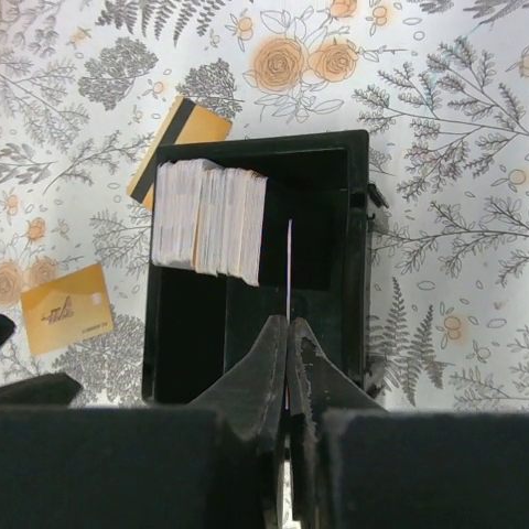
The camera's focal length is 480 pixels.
the gold card at <67, 308> grip opening - 5.2 cm
depth reading for the gold card at <67, 308> - 37.7 cm
